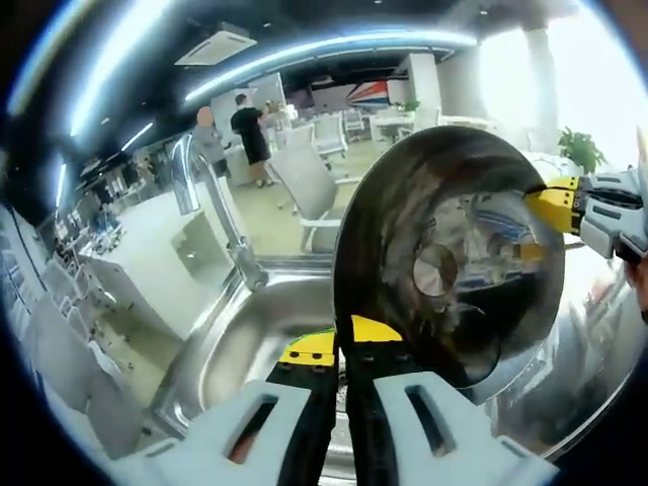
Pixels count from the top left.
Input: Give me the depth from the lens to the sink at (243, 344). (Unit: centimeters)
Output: That's 35.7 centimeters.
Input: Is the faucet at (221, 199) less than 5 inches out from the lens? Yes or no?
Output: no
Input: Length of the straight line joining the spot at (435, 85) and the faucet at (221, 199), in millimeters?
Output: ~6255 millimeters
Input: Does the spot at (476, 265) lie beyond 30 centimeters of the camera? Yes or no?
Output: no
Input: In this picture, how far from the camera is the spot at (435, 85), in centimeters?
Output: The camera is 422.3 centimeters from the spot at (435, 85).
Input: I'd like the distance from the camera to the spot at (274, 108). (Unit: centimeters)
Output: Close to 364.3 centimeters.
